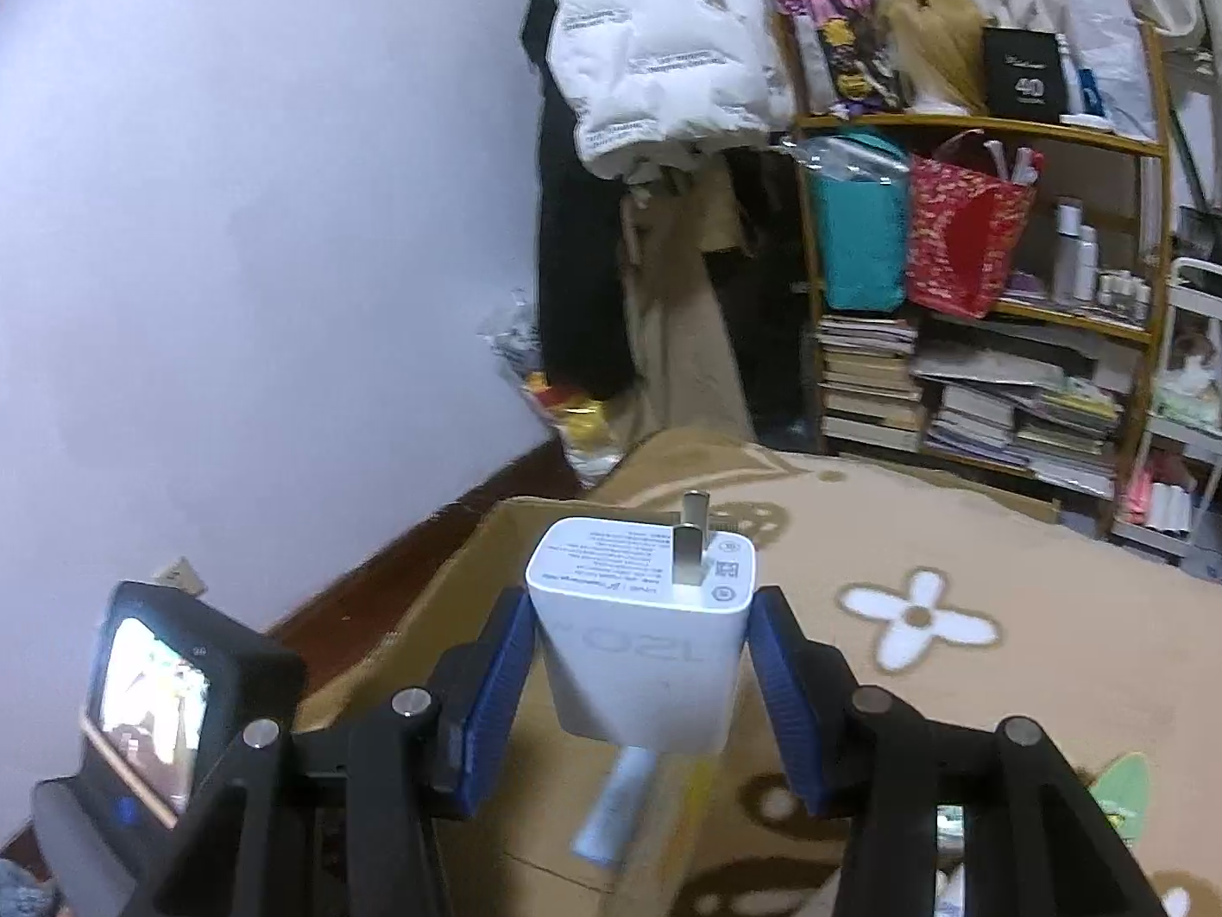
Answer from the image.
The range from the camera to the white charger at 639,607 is 109 mm.
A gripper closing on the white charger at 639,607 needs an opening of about 47 mm.
